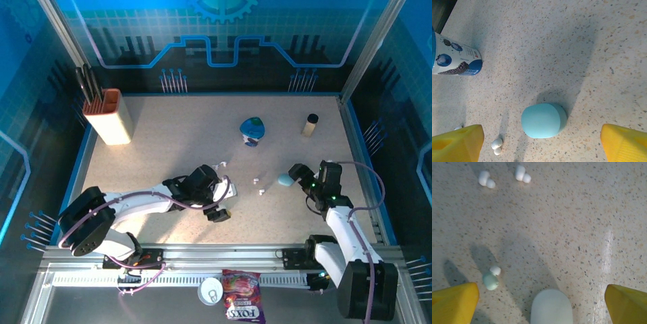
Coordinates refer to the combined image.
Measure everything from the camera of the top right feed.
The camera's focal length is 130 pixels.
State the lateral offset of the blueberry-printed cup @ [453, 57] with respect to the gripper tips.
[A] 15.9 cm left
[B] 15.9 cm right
A
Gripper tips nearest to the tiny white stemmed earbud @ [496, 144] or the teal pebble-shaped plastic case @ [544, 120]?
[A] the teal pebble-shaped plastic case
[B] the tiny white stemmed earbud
A
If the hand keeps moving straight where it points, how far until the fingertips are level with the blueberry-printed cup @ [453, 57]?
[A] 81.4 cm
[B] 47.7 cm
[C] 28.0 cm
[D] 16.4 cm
D
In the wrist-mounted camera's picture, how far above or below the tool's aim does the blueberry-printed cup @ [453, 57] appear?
0.7 cm up
